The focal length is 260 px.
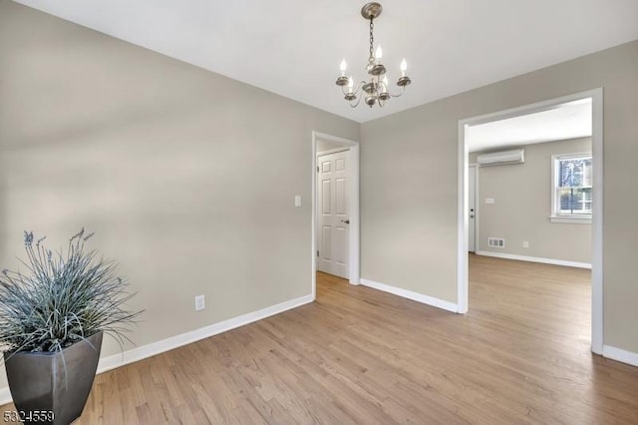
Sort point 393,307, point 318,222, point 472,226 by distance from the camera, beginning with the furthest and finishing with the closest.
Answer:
point 472,226 > point 318,222 > point 393,307

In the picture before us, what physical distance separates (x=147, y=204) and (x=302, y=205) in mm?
1540

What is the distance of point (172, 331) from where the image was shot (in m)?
2.13

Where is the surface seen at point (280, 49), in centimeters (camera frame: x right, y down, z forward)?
(-30, -127, 202)

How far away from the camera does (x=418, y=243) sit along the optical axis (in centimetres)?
315

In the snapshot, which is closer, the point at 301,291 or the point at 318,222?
the point at 301,291

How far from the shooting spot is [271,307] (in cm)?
276

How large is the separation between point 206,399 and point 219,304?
2.94 ft

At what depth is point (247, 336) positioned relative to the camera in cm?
232

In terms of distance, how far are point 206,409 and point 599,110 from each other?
136 inches

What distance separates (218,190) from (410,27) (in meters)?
1.96

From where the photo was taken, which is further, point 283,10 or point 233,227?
point 233,227

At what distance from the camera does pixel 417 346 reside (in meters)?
2.14

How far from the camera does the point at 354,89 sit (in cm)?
266

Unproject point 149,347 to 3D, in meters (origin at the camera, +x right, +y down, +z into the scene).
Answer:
(-1.32, 1.05, 2.01)

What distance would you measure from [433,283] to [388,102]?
2191 mm

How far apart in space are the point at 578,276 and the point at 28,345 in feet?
20.3

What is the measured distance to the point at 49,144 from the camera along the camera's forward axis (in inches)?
65.5

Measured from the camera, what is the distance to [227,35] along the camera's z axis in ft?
6.12

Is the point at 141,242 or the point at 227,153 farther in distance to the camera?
the point at 227,153

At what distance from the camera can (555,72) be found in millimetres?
2195

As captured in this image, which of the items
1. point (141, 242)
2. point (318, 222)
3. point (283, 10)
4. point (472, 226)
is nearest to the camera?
point (283, 10)

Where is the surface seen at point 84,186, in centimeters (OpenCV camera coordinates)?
(-161, -18, 177)
